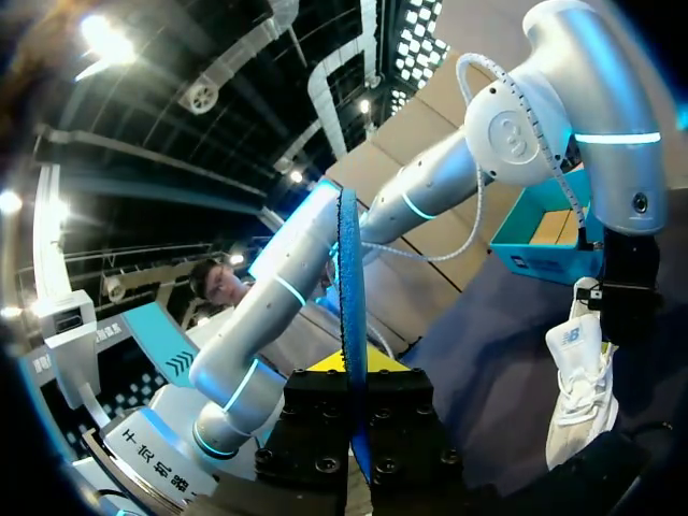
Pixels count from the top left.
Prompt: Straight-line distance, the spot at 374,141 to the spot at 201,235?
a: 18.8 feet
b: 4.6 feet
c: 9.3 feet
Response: a

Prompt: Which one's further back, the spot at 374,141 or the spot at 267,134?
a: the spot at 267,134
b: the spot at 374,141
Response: a

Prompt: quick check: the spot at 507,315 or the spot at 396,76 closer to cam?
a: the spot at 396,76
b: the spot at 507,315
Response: b

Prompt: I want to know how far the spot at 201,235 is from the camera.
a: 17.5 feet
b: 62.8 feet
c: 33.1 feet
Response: a

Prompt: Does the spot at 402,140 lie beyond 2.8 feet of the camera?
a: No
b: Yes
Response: b

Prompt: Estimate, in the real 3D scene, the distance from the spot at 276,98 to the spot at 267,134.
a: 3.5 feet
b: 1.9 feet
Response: a

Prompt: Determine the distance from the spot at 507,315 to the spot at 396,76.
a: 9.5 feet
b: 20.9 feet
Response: b

